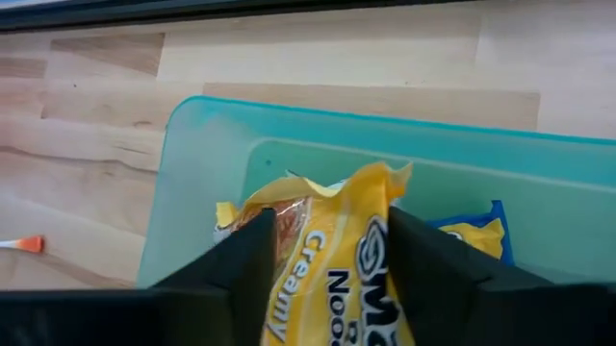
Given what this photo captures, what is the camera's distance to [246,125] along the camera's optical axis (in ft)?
0.75

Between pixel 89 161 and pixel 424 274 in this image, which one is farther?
pixel 89 161

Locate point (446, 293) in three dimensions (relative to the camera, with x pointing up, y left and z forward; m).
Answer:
(-0.028, -0.032, 0.071)

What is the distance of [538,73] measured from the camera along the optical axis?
15.9cm

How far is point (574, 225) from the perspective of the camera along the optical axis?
0.15m

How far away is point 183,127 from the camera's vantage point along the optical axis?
9.91 inches

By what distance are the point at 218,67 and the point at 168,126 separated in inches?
2.52

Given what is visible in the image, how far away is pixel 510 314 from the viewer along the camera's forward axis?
0.05 m

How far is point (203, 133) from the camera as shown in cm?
24.2

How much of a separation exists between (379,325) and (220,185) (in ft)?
0.55

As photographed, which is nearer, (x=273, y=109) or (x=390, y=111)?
(x=390, y=111)

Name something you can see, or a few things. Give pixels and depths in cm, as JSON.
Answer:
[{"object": "noodle packet", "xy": [332, 274], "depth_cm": 10.0}, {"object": "green tray", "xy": [207, 173], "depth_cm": 23.7}]

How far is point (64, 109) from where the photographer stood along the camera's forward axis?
0.32 m

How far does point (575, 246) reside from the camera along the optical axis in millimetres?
147

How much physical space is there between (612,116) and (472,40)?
75mm

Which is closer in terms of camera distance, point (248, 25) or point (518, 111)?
point (518, 111)

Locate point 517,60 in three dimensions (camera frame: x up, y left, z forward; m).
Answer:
(0.059, -0.111, 0.163)

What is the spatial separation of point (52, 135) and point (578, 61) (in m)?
0.43
